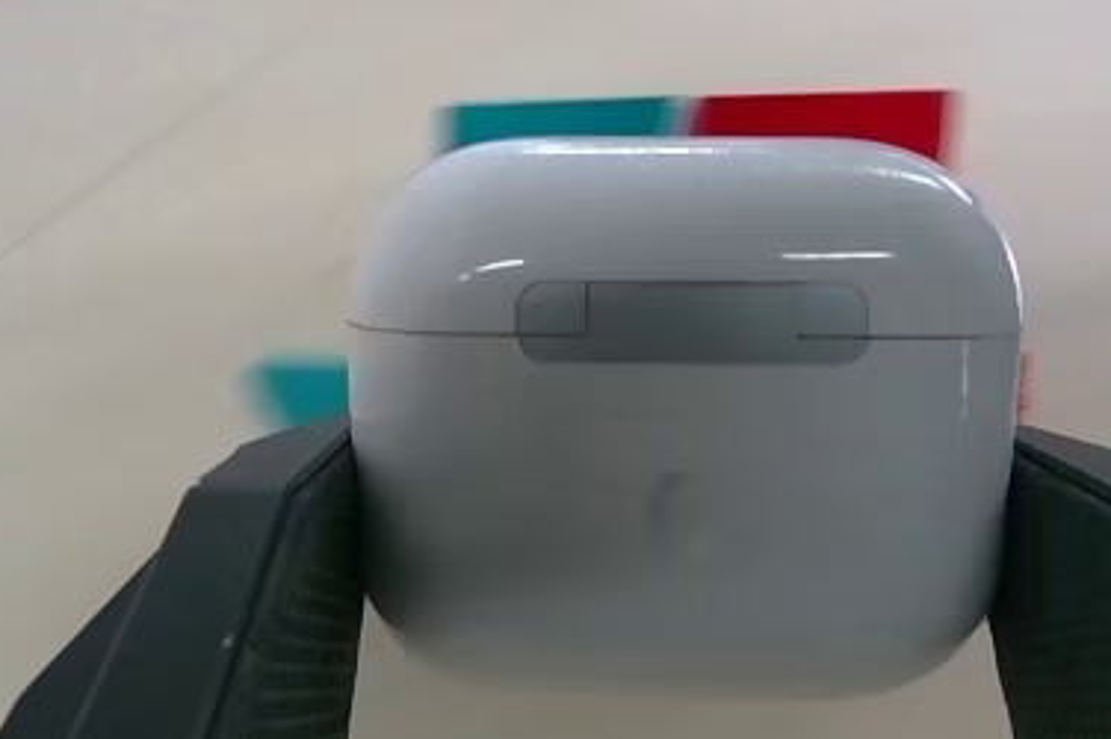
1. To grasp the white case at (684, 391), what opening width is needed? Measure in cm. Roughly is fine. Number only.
5
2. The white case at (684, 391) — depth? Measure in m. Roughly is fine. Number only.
0.09
